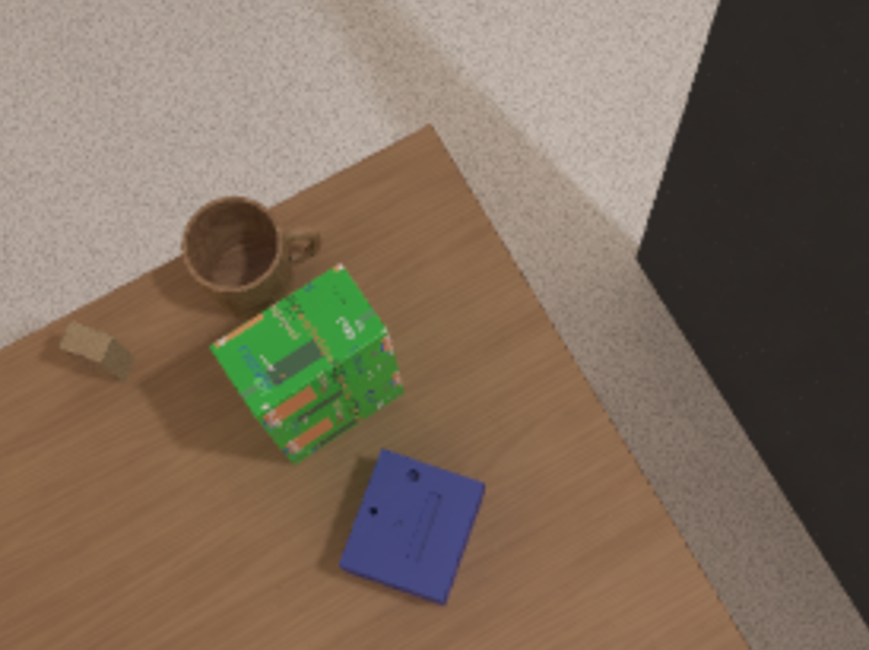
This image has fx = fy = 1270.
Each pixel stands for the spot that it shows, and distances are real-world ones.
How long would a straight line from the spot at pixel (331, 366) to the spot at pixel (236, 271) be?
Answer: Around 0.25 m.
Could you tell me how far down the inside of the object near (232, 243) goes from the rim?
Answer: Around 0.08 m.
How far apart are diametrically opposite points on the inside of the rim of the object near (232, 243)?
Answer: Around 0.07 m.
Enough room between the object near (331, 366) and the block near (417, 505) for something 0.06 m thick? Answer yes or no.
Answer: No.
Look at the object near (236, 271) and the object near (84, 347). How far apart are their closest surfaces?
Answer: Around 0.08 m.
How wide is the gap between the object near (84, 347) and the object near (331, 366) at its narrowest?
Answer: Around 0.11 m.
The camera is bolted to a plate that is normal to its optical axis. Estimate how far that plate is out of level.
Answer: Around 17°.
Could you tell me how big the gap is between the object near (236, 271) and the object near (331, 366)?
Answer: Around 0.06 m.
